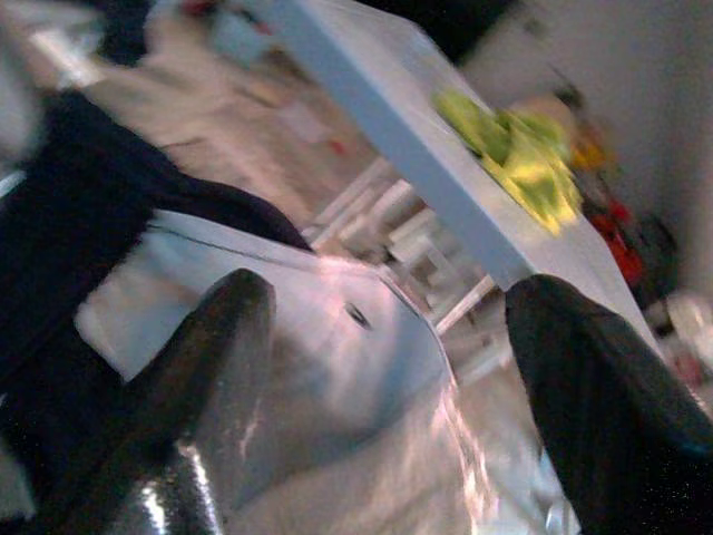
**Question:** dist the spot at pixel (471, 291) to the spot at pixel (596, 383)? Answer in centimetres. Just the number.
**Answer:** 94

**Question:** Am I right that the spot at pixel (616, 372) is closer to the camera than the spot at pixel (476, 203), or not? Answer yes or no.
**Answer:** Yes.

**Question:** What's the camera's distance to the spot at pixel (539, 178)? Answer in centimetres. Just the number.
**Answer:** 62

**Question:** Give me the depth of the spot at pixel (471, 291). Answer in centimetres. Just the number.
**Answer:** 98

